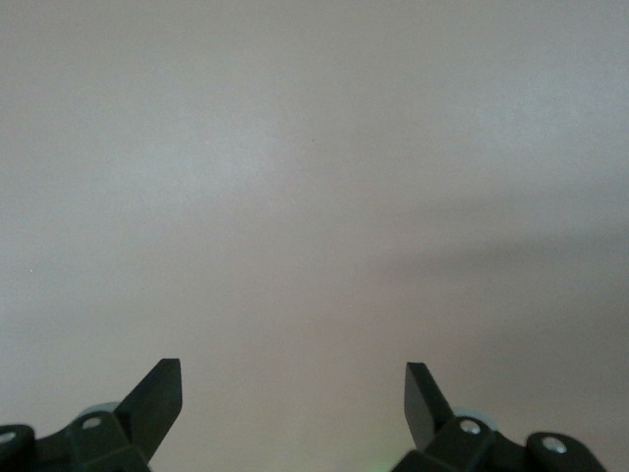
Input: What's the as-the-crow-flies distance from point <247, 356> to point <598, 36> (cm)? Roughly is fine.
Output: Around 72 centimeters.
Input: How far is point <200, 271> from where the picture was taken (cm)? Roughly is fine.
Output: Around 63 centimeters.
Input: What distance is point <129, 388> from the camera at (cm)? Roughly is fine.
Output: Around 67 centimeters.
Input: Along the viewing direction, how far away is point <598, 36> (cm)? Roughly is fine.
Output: Around 54 centimeters.
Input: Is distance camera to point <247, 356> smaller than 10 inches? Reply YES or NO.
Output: NO.
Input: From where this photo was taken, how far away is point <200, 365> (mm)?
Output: Around 657 millimeters.
